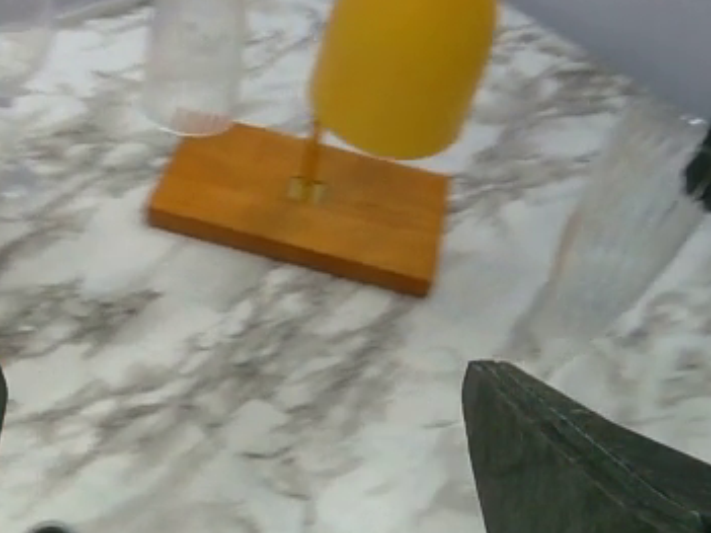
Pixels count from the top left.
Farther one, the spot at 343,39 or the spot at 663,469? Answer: Between the spot at 343,39 and the spot at 663,469, the one lying at greater depth is the spot at 343,39.
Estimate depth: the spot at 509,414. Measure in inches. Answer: The estimated depth of the spot at 509,414 from the camera is 4.9 in.
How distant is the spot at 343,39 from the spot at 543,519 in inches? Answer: The distance from the spot at 543,519 to the spot at 343,39 is 11.2 in.
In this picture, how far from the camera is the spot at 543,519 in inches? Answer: Looking through the camera, the spot at 543,519 is about 4.3 in away.
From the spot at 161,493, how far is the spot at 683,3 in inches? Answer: The spot at 683,3 lies at a distance from the spot at 161,493 of about 26.6 in.
